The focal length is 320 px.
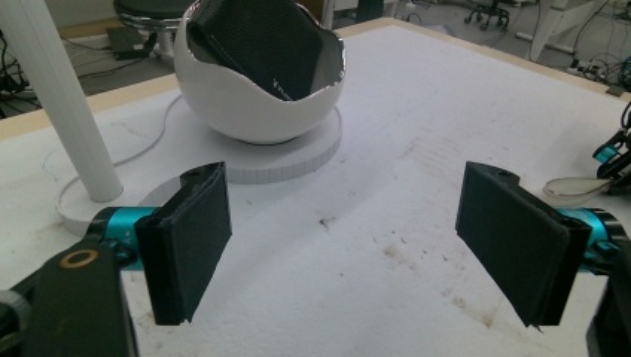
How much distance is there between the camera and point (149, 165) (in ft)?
0.809

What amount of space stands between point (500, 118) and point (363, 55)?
218 millimetres

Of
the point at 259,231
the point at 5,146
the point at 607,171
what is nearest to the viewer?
the point at 259,231

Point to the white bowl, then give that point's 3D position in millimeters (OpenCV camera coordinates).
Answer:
(256, 97), at (-40, -55, 217)

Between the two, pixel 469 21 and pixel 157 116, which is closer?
pixel 157 116

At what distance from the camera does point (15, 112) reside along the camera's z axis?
1.328m

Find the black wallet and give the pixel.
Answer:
[264, 42]

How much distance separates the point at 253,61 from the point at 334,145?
0.349 ft

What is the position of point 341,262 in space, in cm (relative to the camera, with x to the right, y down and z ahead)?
(1.7, 5.5, 21.2)

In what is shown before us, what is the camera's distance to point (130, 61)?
1.802 m

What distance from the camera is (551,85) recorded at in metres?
0.483

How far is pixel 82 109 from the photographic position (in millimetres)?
180

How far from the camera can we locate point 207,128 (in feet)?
0.953

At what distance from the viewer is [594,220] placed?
0.253 feet

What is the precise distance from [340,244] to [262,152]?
0.339 feet

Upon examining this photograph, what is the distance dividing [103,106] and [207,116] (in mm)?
187

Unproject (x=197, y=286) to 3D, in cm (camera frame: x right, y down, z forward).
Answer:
(-2.9, 2.6, 7.9)

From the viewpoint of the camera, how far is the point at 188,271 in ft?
0.245

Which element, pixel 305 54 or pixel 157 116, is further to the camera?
pixel 157 116
